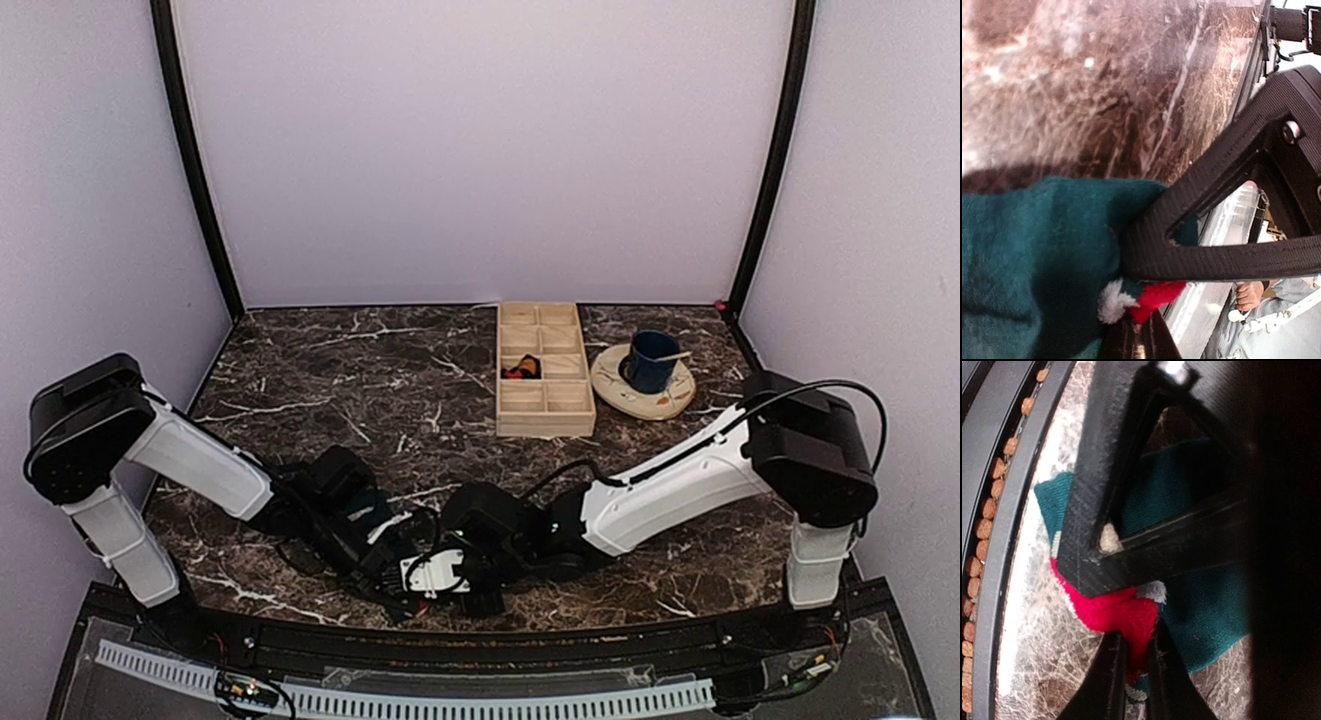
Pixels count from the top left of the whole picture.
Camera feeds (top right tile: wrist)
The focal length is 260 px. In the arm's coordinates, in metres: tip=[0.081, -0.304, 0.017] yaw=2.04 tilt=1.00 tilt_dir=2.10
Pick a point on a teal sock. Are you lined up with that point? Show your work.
Teal sock: pixel (996, 262)
Spot straight below the gripper: (1118, 305)
Offset right in the image ≈ -0.040 m
Offset up in the image ≈ 0.049 m
Image right, in the arm's axes = (cos(yaw), sin(yaw)) = (cos(2.04), sin(2.04)) = (-0.452, 0.892)
Image up, in the arm's axes = (-sin(yaw), cos(yaw)) = (-0.892, -0.452)
Move = offset right × image right + offset up × image up = -0.040 × (-0.452, 0.892) + 0.049 × (-0.892, -0.452) = (-0.026, -0.058) m
Goal = tip + move = (0.081, -0.304) + (-0.026, -0.058) = (0.055, -0.362) m
Distance to move = √((-0.026)² + (-0.058)²) = 0.064 m
Lined up (within 0.02 m)? 0.064 ≥ 0.02, so no
